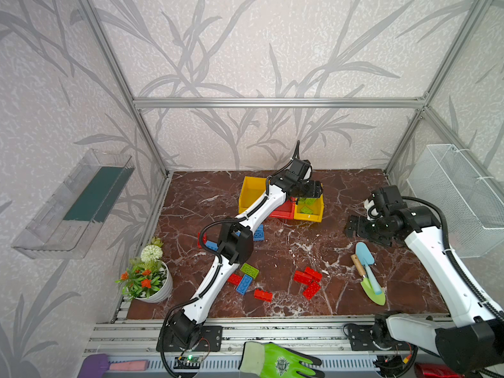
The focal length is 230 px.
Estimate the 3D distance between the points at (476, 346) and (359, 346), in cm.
43.6
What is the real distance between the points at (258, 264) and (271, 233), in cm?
14.7
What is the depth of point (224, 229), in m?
0.657
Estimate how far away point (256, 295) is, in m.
0.815
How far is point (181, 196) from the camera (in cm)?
113.3
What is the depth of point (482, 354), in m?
0.384
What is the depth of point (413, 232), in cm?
49.9
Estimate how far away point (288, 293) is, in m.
0.844
